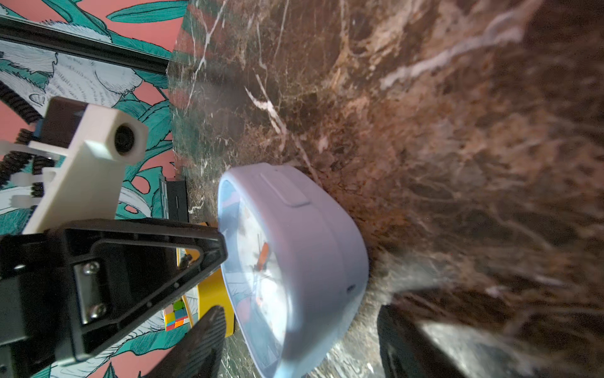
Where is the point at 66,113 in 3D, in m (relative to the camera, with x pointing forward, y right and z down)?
(0.130, -0.144, -0.047)

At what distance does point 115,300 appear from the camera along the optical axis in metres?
0.12

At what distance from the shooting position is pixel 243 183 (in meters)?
0.10

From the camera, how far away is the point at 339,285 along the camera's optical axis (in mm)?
84

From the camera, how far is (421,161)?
0.08 metres

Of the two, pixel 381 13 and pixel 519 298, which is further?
pixel 381 13

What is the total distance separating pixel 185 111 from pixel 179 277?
1.185 feet

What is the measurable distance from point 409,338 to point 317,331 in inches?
1.28

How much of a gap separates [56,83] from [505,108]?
737mm

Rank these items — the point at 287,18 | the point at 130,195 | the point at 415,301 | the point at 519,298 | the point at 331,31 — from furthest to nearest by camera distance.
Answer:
the point at 130,195, the point at 287,18, the point at 331,31, the point at 415,301, the point at 519,298

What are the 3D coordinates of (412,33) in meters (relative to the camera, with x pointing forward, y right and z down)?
(0.079, 0.042, -0.056)

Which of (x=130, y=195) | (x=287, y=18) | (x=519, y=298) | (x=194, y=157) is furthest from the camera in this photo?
(x=130, y=195)

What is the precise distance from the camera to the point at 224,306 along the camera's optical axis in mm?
246

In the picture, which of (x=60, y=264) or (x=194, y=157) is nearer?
(x=60, y=264)

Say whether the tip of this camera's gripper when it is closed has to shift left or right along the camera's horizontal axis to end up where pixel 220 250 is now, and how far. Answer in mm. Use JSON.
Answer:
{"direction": "left", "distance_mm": 48}

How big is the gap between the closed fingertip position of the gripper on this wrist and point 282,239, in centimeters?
4.0

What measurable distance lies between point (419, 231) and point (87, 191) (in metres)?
0.19

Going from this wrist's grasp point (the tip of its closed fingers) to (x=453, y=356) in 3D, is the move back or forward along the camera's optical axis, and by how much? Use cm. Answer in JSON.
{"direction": "back", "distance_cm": 1.9}

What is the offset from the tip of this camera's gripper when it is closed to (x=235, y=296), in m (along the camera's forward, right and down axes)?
(0.046, -0.044, 0.013)

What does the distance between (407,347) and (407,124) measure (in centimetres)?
7.6

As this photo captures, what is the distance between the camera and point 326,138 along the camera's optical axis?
11.8cm

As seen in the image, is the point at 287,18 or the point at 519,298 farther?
the point at 287,18

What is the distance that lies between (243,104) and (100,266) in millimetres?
153

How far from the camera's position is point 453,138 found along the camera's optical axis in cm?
7.2

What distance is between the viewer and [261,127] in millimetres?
174

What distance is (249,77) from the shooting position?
0.18m

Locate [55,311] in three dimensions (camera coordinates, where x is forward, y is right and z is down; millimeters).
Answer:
(105, -121, 54)
